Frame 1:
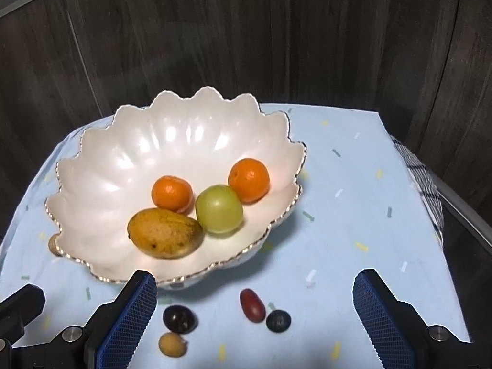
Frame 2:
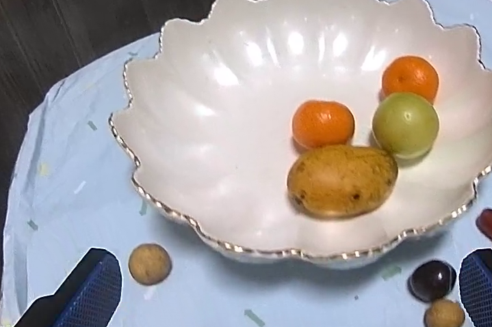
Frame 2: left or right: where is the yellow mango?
right
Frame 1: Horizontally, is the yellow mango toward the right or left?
left
